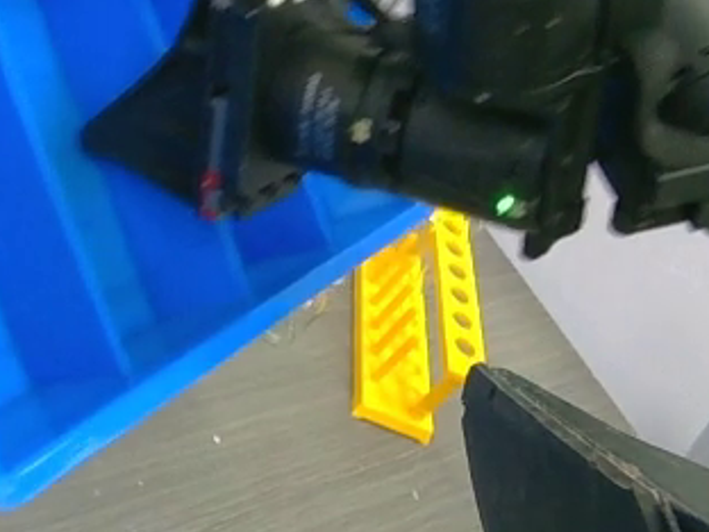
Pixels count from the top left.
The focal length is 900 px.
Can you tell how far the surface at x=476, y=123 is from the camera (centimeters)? ~29.7 cm
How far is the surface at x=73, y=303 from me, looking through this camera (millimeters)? ~317 mm
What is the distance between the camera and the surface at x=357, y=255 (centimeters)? ~43.8 cm
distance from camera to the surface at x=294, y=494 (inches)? ~27.2 in
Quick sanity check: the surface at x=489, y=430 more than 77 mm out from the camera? yes
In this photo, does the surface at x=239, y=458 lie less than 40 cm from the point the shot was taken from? no
